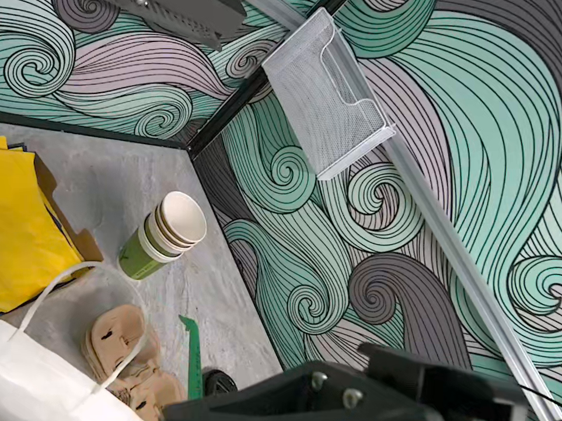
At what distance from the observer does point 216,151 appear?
1.073 metres

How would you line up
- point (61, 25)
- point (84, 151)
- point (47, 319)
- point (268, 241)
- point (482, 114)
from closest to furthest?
point (47, 319) → point (61, 25) → point (84, 151) → point (482, 114) → point (268, 241)

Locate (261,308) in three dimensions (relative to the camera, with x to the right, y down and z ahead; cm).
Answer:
(-5.6, 23.9, 100.5)

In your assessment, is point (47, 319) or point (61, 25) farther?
point (61, 25)

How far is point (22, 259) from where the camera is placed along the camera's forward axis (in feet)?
1.560

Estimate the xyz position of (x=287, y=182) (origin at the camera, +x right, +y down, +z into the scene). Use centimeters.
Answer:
(0.4, -5.6, 97.2)

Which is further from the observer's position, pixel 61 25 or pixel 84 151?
pixel 84 151

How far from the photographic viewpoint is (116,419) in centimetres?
29.2

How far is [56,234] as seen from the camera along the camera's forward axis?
55.6cm

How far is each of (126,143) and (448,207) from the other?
2.177 ft

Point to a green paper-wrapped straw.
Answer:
(195, 365)

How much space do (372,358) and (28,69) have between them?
2.385ft

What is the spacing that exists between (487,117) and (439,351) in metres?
0.402

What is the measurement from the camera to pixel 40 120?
715mm

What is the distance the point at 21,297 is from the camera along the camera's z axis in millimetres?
450

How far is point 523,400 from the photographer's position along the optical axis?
5.13 inches

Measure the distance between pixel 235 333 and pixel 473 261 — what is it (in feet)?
1.499

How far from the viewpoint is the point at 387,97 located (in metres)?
0.868
